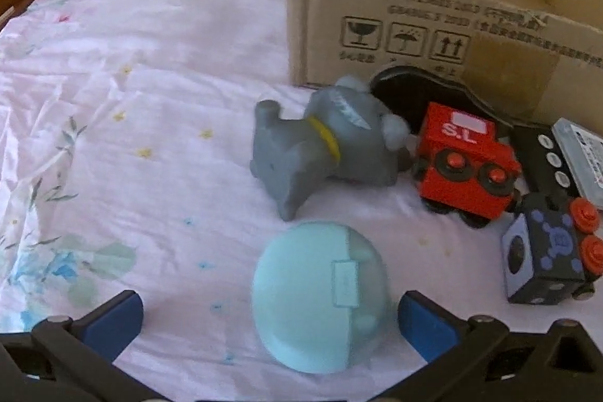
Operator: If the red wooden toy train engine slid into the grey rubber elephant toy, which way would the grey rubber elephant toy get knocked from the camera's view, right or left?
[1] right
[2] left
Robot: 2
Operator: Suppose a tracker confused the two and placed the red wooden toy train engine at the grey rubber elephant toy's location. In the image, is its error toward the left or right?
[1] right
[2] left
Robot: 2
